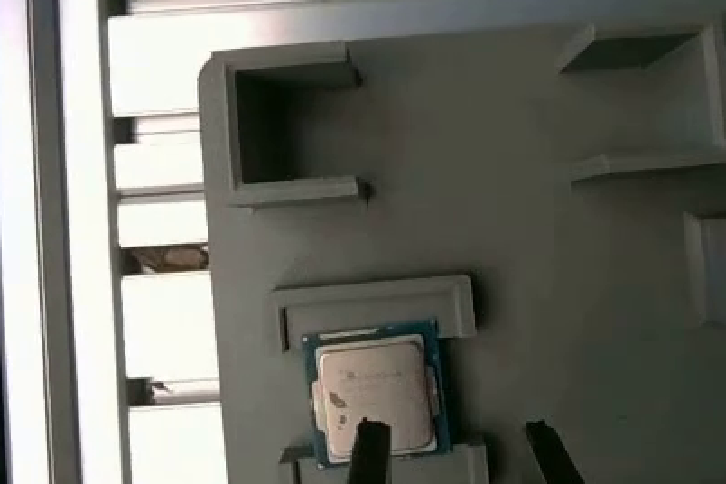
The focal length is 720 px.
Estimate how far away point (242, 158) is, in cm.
17.6
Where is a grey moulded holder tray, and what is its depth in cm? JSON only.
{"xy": [271, 87], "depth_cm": 19.6}
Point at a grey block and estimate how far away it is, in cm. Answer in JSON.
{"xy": [443, 298], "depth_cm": 20.0}
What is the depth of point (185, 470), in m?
0.215
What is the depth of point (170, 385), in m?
0.217
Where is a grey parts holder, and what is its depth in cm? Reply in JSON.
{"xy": [669, 69], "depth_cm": 19.7}
